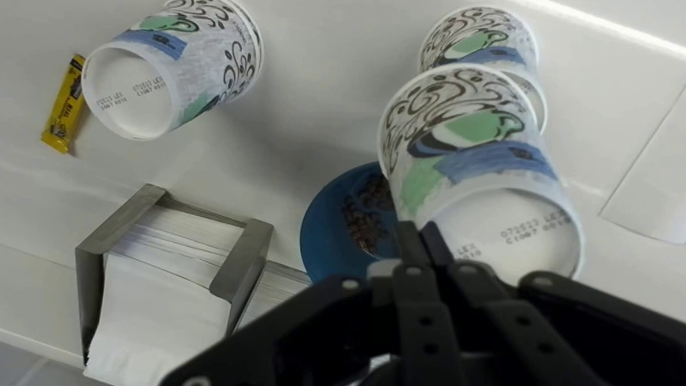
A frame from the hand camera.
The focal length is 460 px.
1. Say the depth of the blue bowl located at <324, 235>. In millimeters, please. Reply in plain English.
The blue bowl located at <324, 235> lies at roughly 420 mm from the camera.
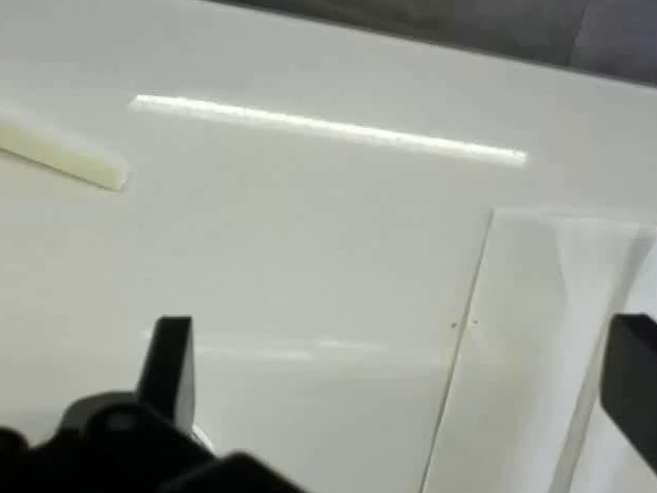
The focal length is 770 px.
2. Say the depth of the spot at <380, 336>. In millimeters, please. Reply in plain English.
The spot at <380, 336> lies at roughly 361 mm from the camera.
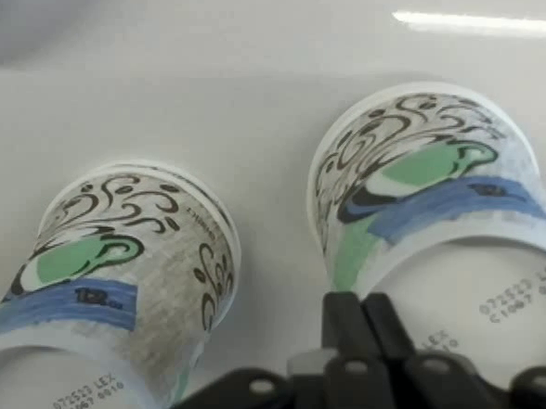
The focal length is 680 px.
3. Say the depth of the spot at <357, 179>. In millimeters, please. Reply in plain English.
The spot at <357, 179> lies at roughly 224 mm from the camera.
